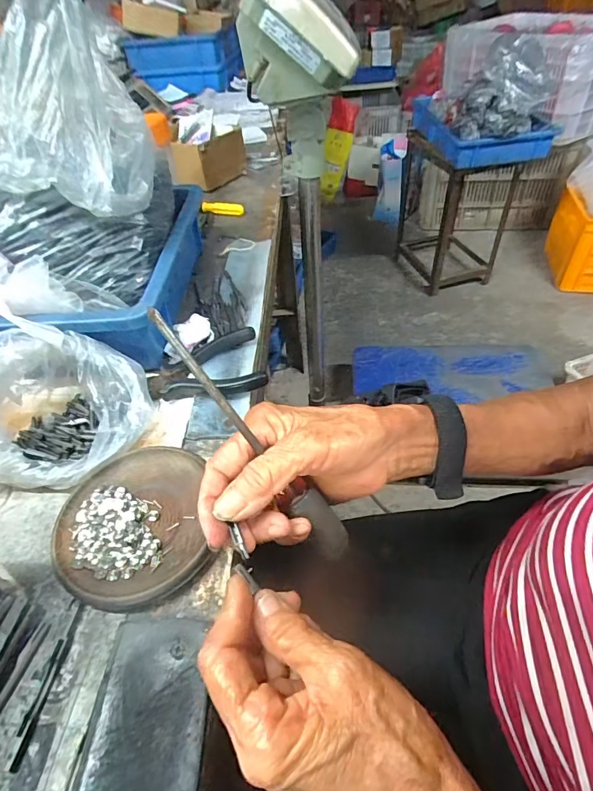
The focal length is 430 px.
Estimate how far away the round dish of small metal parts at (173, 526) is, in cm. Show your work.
Edge pixels: (132, 451), (132, 612)
Real span ≈ 11.1 cm
Span in the image = 612 − 451 = 161 px
Distance from the camera = focal length × real span ÷ span in the image = 430 × 11.1 ÷ 161 = 29.6 cm
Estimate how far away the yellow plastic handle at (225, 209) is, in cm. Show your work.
Edge pixels: (201, 207), (245, 211)
Real span ≈ 6.7 cm
Span in the image = √((245 − 201)² + (211 − 207)²) = 44 px
Distance from the camera = focal length × real span ÷ span in the image = 430 × 6.7 ÷ 44 = 65.5 cm
